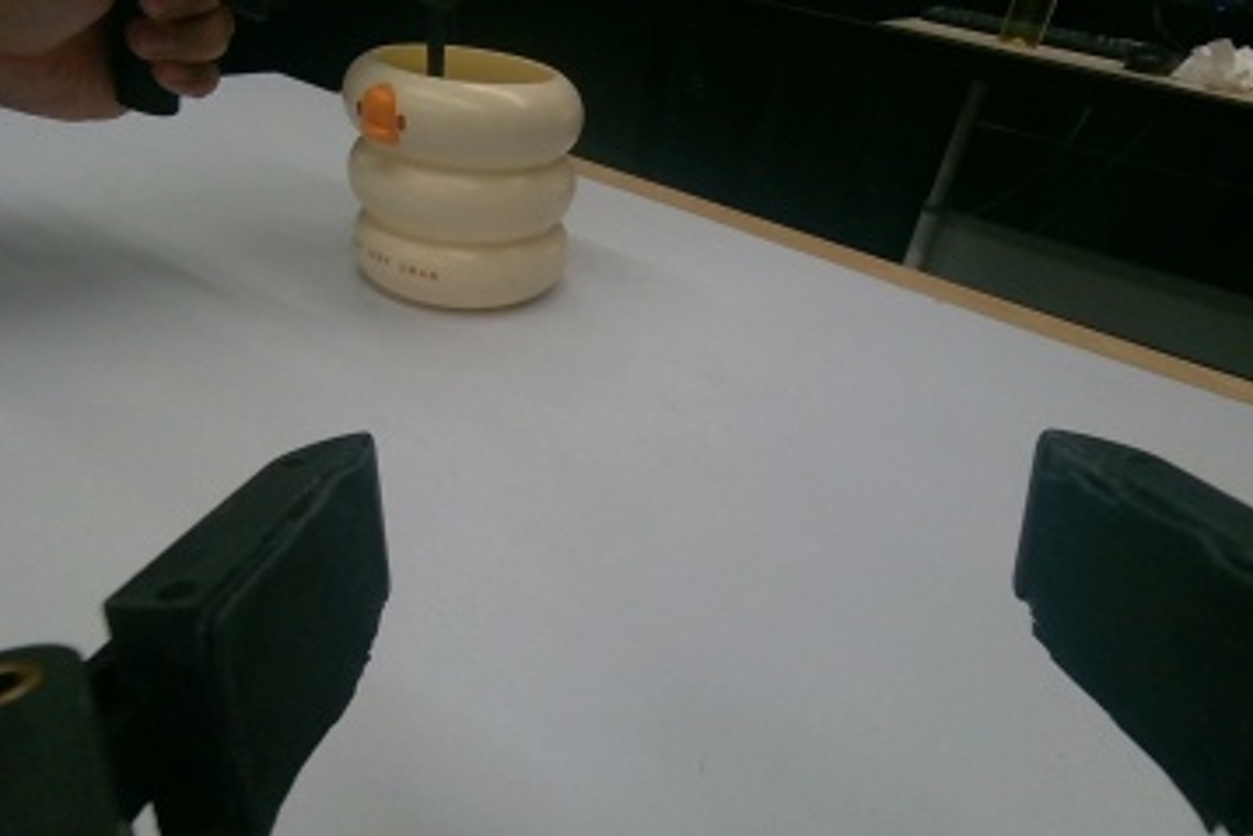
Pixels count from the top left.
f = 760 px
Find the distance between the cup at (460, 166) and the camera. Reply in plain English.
Looks like 31.0 cm.
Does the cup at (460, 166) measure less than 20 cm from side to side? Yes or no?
Yes
